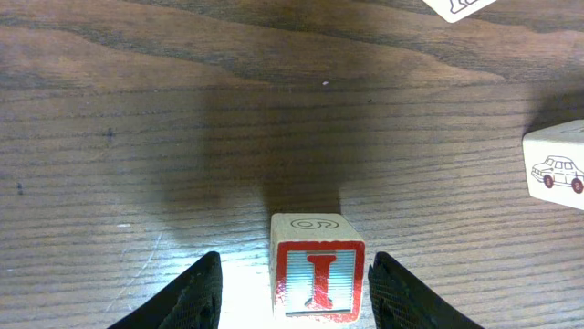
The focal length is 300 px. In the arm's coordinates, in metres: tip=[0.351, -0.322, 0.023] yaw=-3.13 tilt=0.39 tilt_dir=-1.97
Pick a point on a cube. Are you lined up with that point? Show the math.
Cube: pixel (552, 144)
Spot straight below the gripper: (291, 269)
Offset right in the picture: about 0.107 m
Offset up in the picture: about 0.040 m
Picture right, in the arm's axes = (cos(yaw), sin(yaw)) = (cos(-3.13), sin(-3.13)) = (-1.000, -0.012)
Picture up, in the arm's axes = (-sin(yaw), cos(yaw)) = (0.012, -1.000)
Move = offset right * picture right + offset up * picture up = 0.107 * (-1.000, -0.012) + 0.040 * (0.012, -1.000) = (-0.107, -0.041) m
New position = tip + move = (0.351, -0.322) + (-0.107, -0.041) = (0.244, -0.363) m
Length of the move = sqrt((-0.107)^2 + (-0.041)^2) = 0.115 m
Lined up (within 0.02 m)? 0.115 >= 0.02, so no
